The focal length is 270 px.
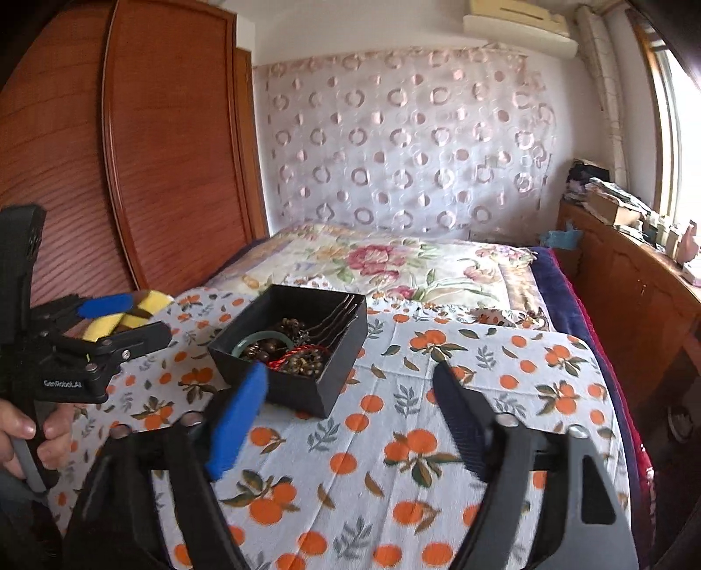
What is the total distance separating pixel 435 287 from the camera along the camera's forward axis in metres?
0.938

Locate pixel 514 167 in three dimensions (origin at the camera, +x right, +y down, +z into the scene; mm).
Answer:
(1201, -936, 1532)

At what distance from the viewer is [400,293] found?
92.3 centimetres

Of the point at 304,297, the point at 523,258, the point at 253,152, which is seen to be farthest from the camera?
the point at 253,152

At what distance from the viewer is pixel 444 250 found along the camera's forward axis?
3.969 ft

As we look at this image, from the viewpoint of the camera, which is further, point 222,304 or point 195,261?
point 195,261

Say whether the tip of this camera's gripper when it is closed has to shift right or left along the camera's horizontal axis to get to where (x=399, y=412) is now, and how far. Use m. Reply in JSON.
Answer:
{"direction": "right", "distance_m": 0.045}

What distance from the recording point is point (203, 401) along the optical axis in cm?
24.6

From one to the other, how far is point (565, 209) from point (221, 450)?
7.412 feet

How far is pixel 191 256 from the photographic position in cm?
100.7

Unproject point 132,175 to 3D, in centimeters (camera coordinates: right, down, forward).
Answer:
(-75.2, -42.0, 64.2)

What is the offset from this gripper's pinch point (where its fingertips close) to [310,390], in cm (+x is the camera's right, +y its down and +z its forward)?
(-3.2, 4.0, 7.8)

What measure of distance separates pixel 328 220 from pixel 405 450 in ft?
7.167

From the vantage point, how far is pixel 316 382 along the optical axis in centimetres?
19.8

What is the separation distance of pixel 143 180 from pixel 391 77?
1.761 m

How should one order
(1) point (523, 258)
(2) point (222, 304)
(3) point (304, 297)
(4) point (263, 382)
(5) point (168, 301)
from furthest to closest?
(1) point (523, 258)
(5) point (168, 301)
(2) point (222, 304)
(3) point (304, 297)
(4) point (263, 382)

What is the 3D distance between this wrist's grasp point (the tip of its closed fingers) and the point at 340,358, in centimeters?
11.4

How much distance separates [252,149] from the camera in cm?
193.9

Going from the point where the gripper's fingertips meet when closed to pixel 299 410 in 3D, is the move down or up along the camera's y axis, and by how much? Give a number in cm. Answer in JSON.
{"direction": "down", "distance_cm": 7.1}

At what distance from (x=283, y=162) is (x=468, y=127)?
1515 millimetres

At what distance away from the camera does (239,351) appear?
0.281 metres

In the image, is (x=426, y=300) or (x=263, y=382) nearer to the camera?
(x=263, y=382)

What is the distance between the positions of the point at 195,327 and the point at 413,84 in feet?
6.701

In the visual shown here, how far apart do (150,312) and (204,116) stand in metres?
0.925

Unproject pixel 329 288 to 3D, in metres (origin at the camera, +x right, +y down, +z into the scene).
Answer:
(-0.071, -0.028, 0.978)

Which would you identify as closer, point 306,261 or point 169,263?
point 169,263

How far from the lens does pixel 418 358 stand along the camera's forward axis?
286 mm
